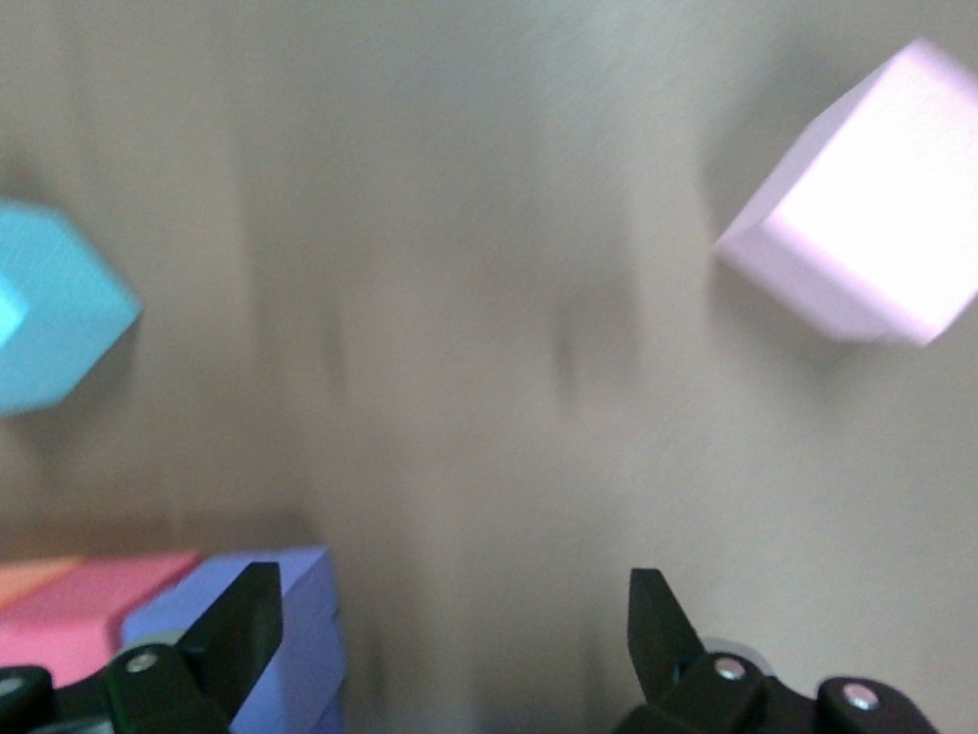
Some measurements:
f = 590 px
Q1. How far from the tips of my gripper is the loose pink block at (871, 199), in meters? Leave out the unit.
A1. 0.163

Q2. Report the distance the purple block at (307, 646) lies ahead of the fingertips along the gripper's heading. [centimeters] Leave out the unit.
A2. 7.0

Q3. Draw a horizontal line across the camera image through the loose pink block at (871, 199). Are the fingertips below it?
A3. Yep.

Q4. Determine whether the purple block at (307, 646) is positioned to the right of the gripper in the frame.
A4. Nope.

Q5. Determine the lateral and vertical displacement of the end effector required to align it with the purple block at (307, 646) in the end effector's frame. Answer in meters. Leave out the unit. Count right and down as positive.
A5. (-0.065, 0.054)

